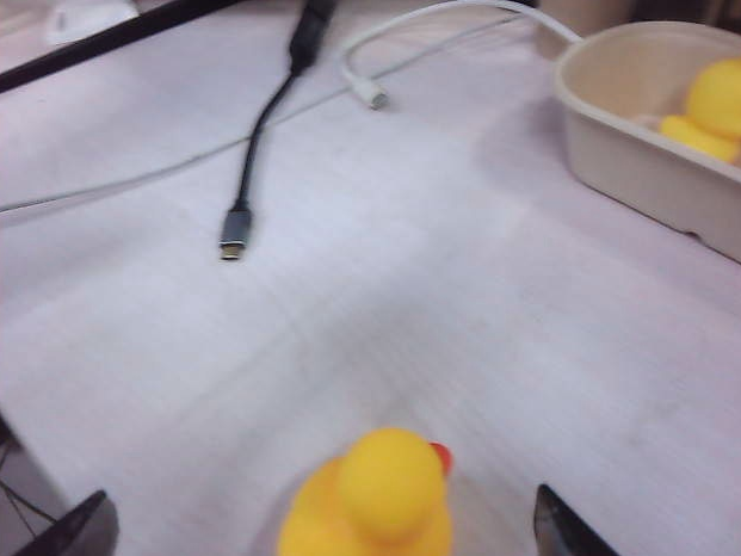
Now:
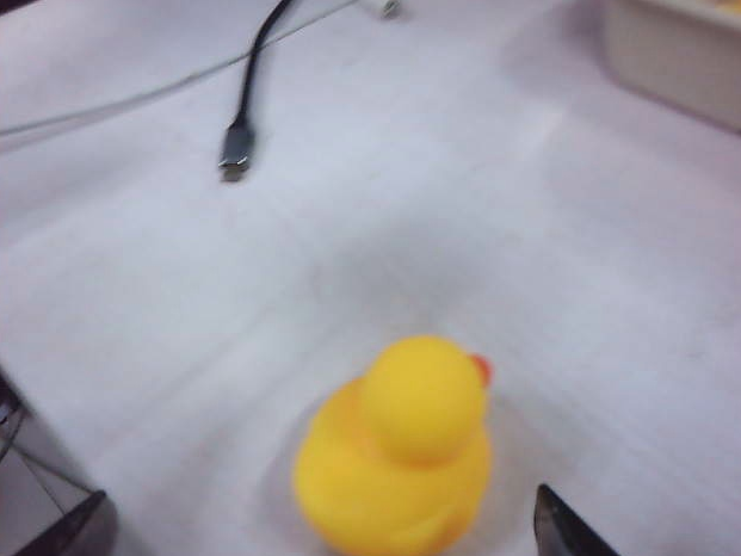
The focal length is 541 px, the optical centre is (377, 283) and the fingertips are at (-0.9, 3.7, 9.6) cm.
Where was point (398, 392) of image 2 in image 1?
[369, 481]
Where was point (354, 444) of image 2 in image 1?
[330, 524]
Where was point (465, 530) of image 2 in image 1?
out of view
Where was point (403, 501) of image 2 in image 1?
out of view
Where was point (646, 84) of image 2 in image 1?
[601, 185]
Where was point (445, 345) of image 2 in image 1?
[412, 436]
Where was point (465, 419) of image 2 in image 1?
[425, 506]
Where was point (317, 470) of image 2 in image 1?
[298, 546]
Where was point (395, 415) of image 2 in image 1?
[365, 502]
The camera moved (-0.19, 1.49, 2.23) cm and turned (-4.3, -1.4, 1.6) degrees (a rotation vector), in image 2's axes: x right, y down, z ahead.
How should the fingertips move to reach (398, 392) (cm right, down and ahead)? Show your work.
Same point in image 1: (369, 481)
Lens distortion: small
With the camera's turn undone = (369, 481) rotated by (4.3, 1.4, -1.6) degrees = (387, 436)
Shift in y = 436 - 392 = 44 px
Pixels from centre = 436 - 283 = 153 px
Depth = (focal length * move down - pixels from centre * move ahead) / shift = (541 * 1.49 - 153 * 2.23) / 44 = (806.09 - 341.19) / 44 = 464.9 / 44 = 10.6 cm
Right of the camera = (x - centre x) * depth / focal length = (398 - 377) * 10.6 / 541 = 0.4 cm
Down from the camera = (y - centre y) * depth / focal length = (392 - 283) * 10.6 / 541 = 2.1 cm
Offset = (right, down, depth) - fingertips = (0.4, 2.1, 10.6) - (-0.9, 3.7, 9.6) = (1.3, -1.6, 1.0) cm
Between the fingers? no
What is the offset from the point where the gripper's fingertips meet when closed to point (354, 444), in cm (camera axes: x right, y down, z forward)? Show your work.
Same point in image 1: (330, 524)
Lens distortion: small
With the camera's turn undone = (330, 524) rotated by (4.3, 1.4, -1.6) degrees = (350, 477)
Shift in y = 477 - 444 = 33 px
Pixels from centre = 477 - 283 = 194 px
Depth = (focal length * move down - pixels from centre * move ahead) / shift = (541 * 1.49 - 194 * 2.23) / 33 = (806.09 - 432.62) / 33 = 373.47 / 33 = 11.3 cm
Right of the camera = (x - centre x) * depth / focal length = (354 - 377) * 11.3 / 541 = -0.5 cm
Down from the camera = (y - centre y) * depth / focal length = (444 - 283) * 11.3 / 541 = 3.4 cm
Offset = (right, down, depth) - fingertips = (-0.5, 3.4, 11.3) - (-0.9, 3.7, 9.6) = (0.4, -0.3, 1.7) cm
Between the fingers? no
